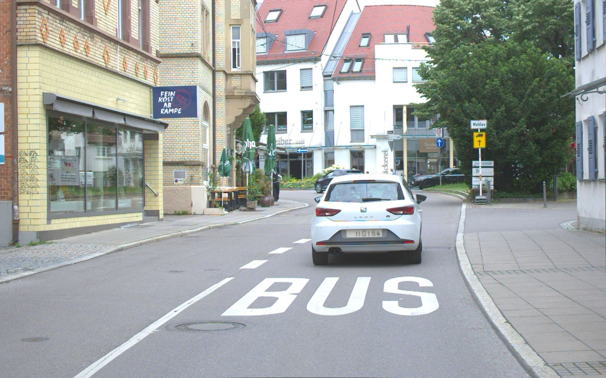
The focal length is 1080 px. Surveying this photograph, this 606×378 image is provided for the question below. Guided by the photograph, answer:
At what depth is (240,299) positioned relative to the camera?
516 inches

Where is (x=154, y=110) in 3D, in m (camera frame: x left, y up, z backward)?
(4.09, 2.07, -30.22)

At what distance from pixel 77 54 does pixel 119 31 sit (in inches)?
131

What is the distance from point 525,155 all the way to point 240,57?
12.0 m

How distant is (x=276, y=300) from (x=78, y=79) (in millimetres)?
12399

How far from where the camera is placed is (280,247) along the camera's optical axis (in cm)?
2163

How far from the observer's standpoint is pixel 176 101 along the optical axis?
30747 mm

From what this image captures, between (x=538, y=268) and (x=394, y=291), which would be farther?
(x=538, y=268)

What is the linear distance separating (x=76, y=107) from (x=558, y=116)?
23.2m

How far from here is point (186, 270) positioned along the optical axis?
55.7 ft

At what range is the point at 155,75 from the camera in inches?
1201

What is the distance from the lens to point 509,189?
43457mm

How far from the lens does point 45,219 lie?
2204 cm

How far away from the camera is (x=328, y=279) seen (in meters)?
15.2

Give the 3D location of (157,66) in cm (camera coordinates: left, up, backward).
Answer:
(411, 338, -3089)

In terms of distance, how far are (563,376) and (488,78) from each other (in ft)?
113

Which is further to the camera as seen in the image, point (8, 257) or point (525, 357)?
point (8, 257)

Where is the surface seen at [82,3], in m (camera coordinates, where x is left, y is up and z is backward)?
(4.91, 4.06, -24.31)

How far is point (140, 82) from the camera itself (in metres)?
28.8

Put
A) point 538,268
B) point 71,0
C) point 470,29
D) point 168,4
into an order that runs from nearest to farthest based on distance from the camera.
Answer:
1. point 538,268
2. point 71,0
3. point 168,4
4. point 470,29

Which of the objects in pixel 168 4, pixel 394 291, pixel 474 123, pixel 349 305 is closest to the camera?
pixel 349 305

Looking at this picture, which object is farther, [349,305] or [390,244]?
[390,244]

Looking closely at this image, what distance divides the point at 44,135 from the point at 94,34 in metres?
4.08
